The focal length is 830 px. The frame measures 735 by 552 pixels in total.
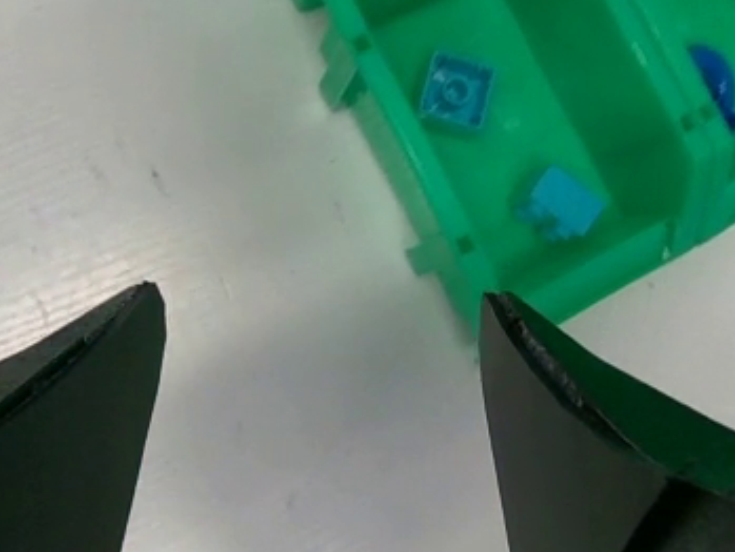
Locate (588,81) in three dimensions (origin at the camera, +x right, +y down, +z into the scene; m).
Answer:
(0.105, -0.092, 0.385)

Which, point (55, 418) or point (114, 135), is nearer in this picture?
point (55, 418)

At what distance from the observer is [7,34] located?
1.214ft

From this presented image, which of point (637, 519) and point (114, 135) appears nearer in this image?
point (637, 519)

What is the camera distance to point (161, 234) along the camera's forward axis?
1.240ft

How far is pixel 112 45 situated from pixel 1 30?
51 mm

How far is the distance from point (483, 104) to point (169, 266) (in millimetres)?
164

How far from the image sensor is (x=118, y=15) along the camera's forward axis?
0.380 metres

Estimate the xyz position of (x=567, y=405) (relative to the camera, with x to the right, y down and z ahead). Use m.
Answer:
(0.023, 0.014, 0.095)

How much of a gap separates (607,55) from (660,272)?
12.2cm

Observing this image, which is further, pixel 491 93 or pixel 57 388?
pixel 491 93

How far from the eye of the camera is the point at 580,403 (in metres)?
0.094

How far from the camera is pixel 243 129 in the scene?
388mm

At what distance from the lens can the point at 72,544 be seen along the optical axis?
10.7 cm

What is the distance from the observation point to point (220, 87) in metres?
0.387

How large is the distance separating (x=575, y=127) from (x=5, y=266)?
11.04 inches

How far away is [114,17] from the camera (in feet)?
1.247
